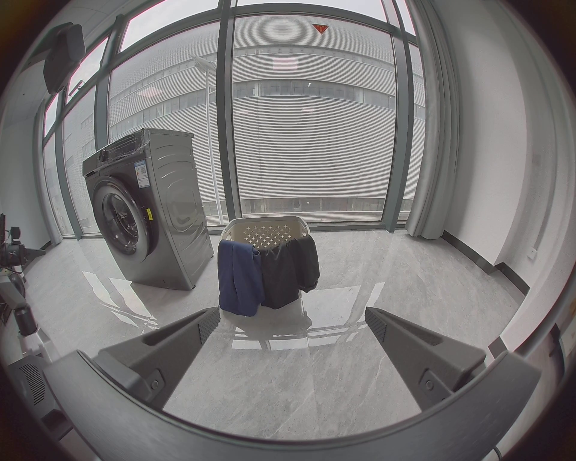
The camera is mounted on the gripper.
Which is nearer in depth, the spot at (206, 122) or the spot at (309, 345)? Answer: the spot at (309, 345)
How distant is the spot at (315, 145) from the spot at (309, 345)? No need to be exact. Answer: 1.30 m
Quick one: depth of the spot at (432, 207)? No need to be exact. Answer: 1.07 m
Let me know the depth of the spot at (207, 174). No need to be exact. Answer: 1.17 m
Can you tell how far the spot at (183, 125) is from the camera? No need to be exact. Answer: 0.97 m
